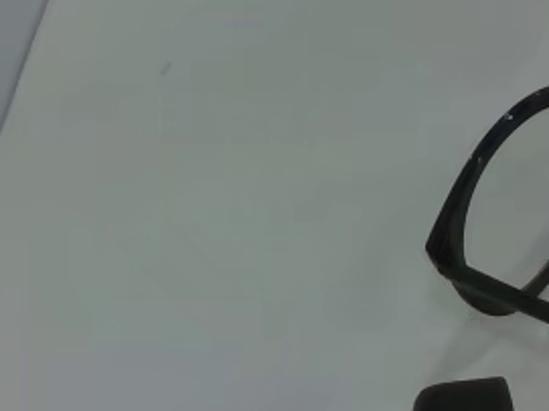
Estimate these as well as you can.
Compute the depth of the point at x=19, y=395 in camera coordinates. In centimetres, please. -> It's roughly 41 cm from the lens.
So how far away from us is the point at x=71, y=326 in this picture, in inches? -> I'd estimate 16 in.
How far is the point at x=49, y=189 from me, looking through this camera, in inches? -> About 19 in from the camera.
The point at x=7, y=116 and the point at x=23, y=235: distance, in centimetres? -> That's roughly 8 cm.
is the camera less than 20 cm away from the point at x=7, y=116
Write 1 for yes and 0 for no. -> 0
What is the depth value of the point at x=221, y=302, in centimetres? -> Approximately 40 cm.
